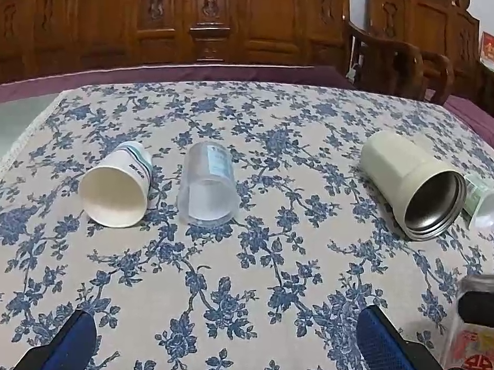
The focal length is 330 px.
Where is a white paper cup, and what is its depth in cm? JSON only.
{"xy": [117, 190], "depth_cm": 30.0}
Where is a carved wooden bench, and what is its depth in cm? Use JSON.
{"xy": [175, 3], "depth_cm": 109.2}
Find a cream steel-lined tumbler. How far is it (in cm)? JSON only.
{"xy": [413, 182], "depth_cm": 28.5}
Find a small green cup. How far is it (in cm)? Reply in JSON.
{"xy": [484, 201], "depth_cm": 32.6}
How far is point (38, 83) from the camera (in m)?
1.07
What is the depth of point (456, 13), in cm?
108.0
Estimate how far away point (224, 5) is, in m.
1.11
